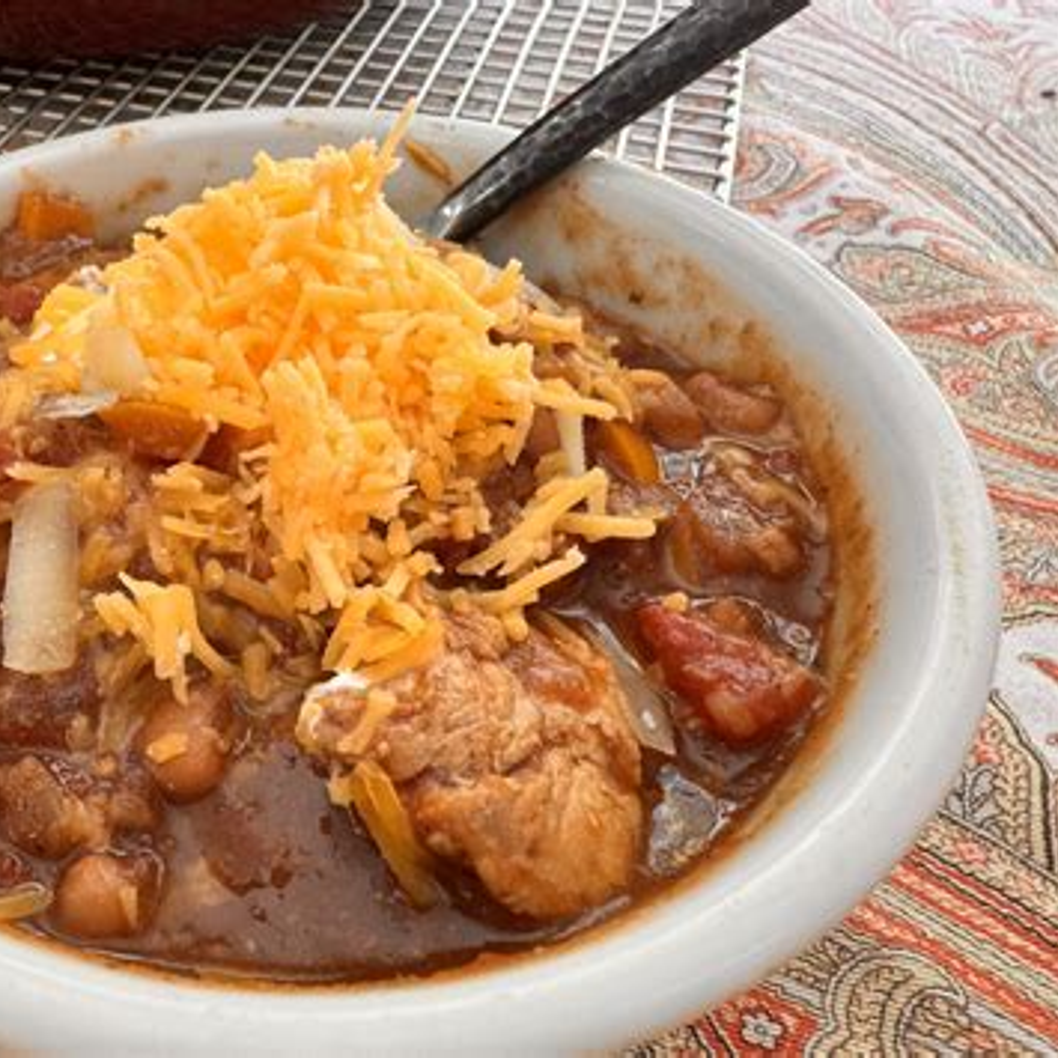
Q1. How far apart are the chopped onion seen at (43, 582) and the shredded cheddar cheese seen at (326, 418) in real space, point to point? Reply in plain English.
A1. Measured point to point, the chopped onion seen at (43, 582) and the shredded cheddar cheese seen at (326, 418) are 3.8 centimetres apart.

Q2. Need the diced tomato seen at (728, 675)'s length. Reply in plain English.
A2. Tip to tip, the diced tomato seen at (728, 675) measures about 2.2 centimetres.

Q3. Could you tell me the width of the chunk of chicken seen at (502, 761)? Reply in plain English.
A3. A grasp on the chunk of chicken seen at (502, 761) requires a jaw opening of about 3.8 centimetres.

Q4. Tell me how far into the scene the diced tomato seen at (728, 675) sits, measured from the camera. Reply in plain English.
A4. From the lens, the diced tomato seen at (728, 675) is about 25.8 centimetres away.

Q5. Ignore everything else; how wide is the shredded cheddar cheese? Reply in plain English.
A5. The shredded cheddar cheese has a width of 6.2 centimetres.

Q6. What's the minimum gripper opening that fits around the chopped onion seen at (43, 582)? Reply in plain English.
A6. The span of the chopped onion seen at (43, 582) from edge to edge is 0.8 centimetres.

